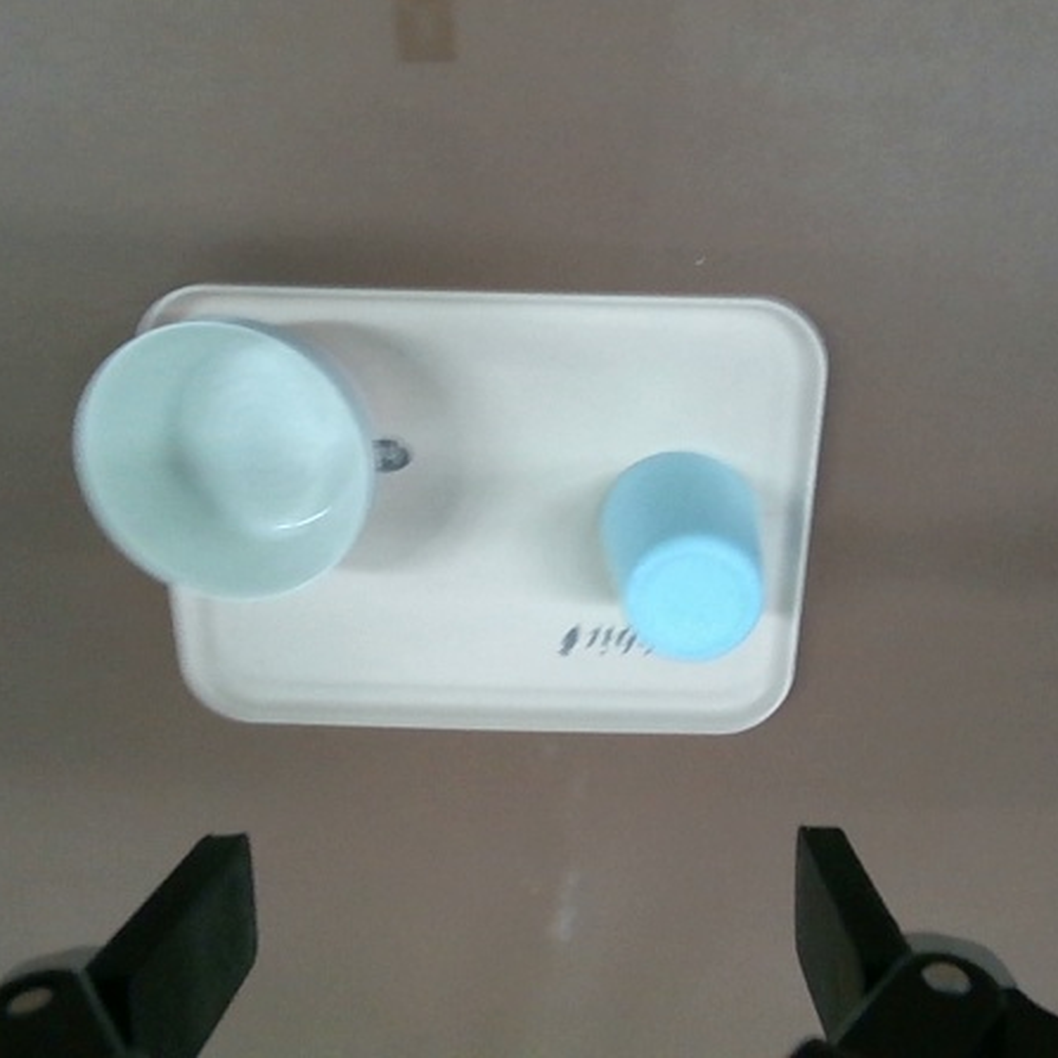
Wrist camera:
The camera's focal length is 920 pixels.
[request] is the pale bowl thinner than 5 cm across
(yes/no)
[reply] No.
